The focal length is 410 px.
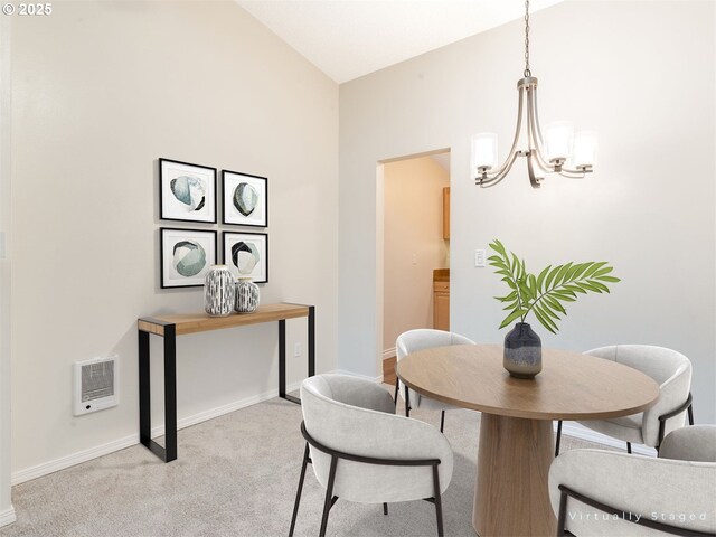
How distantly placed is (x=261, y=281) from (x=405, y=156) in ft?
5.17

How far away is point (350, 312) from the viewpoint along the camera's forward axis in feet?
12.7

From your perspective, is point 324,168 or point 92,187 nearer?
point 92,187

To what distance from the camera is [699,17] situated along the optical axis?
2246mm

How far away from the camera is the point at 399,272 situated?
4734 millimetres

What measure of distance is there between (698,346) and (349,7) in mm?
3062

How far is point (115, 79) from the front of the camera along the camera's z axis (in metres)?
2.43

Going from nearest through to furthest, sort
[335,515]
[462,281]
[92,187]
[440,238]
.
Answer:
[335,515], [92,187], [462,281], [440,238]

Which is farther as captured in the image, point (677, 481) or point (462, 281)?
point (462, 281)

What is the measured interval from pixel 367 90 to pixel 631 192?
229cm

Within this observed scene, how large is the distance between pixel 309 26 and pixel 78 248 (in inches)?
90.4

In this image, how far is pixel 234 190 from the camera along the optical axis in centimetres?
303

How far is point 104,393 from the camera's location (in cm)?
240

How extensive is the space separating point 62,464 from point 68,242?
1.20 m

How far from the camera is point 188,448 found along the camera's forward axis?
2461 mm

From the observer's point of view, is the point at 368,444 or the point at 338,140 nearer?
the point at 368,444

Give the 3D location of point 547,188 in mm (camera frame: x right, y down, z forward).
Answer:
(1257, -530, 2750)

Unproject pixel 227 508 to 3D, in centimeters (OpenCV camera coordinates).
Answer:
(-59, 108, 187)

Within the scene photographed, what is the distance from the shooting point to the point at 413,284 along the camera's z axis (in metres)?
4.97

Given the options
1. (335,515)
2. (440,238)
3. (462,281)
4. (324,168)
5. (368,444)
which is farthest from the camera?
(440,238)

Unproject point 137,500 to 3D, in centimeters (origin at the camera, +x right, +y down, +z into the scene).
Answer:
(-102, 107, 192)

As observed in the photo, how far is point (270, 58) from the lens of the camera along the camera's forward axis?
331 cm

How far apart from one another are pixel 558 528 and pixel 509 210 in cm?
218
